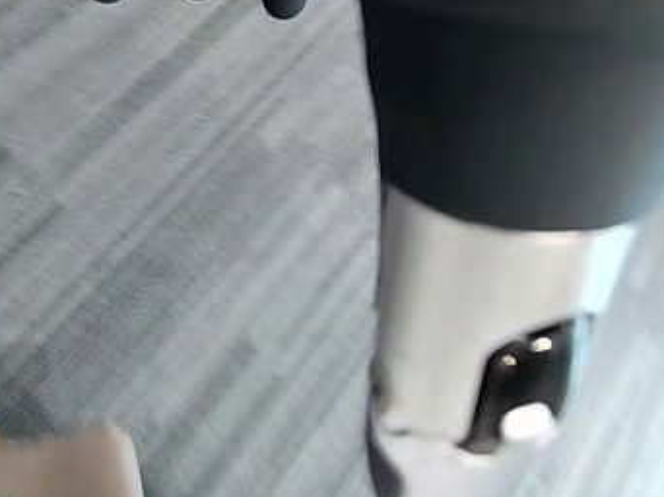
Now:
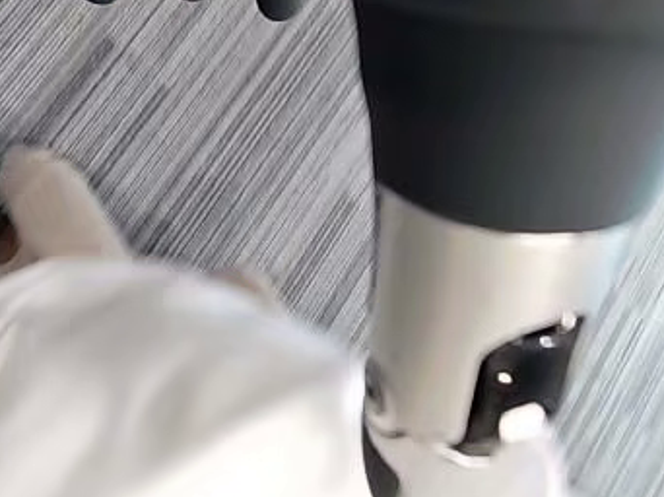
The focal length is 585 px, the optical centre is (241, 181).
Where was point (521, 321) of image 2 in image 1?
on the gripper
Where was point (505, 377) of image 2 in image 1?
on the gripper
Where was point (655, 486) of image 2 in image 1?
out of view
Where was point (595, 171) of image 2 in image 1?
on the gripper
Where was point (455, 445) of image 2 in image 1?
on the gripper
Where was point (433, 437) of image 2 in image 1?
on the gripper
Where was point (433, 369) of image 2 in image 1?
on the gripper
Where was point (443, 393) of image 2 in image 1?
on the gripper
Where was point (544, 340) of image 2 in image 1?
on the gripper
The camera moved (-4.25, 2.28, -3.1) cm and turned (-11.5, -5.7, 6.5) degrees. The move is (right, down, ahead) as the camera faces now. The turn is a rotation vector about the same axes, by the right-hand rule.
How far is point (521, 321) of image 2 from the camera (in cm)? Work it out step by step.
Match in image 1: it moves with the camera, so can't triangulate
Depth by eye ≈ 6.6 cm
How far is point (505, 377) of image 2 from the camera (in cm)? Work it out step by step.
Match in image 1: it moves with the camera, so can't triangulate
Depth by eye ≈ 7.0 cm
